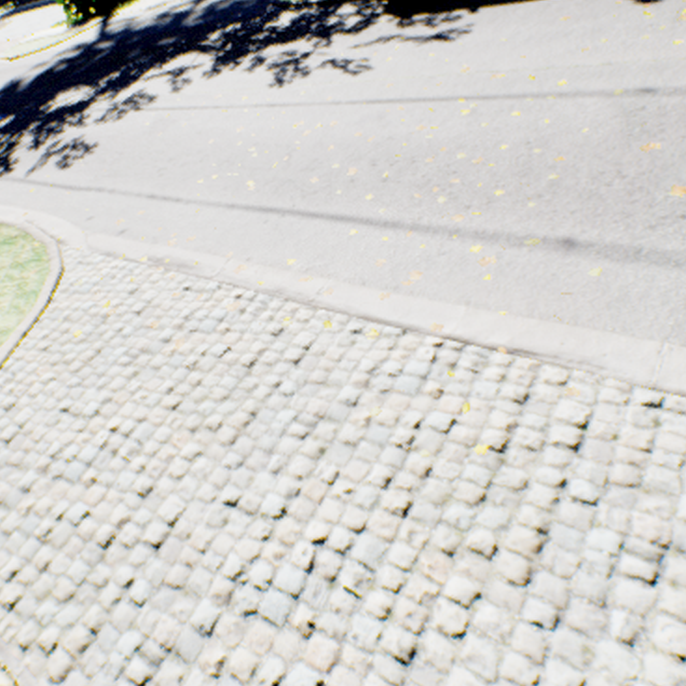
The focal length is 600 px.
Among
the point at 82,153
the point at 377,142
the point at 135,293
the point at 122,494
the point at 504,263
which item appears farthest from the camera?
the point at 82,153

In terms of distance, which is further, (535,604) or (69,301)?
(69,301)

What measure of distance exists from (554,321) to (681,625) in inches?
79.6

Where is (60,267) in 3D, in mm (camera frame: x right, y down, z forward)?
(-3584, -960, 7186)

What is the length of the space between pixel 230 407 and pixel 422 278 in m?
1.96

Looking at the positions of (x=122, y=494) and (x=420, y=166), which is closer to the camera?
(x=122, y=494)

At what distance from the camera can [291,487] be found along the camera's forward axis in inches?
162

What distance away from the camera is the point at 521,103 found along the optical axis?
6966mm

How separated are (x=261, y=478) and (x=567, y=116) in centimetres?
506

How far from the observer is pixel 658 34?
7.22 m

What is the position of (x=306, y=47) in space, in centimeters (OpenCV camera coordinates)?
(-71, -589, 1107)

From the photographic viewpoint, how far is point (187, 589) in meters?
3.86

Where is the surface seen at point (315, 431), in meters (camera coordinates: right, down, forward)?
(-0.21, 0.59, 4.37)

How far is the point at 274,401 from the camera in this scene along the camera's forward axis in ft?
15.3

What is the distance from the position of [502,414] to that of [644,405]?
2.65 ft

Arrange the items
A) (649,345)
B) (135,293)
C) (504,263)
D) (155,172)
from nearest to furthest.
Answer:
(649,345) < (504,263) < (135,293) < (155,172)

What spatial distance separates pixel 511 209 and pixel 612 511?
9.77ft

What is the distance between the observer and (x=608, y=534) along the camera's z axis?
3.42 meters

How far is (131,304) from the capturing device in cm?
622

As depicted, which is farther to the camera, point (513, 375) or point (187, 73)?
point (187, 73)

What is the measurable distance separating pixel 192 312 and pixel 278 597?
298 cm

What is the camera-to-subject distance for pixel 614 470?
144 inches

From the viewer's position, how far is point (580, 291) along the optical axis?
4.68 metres
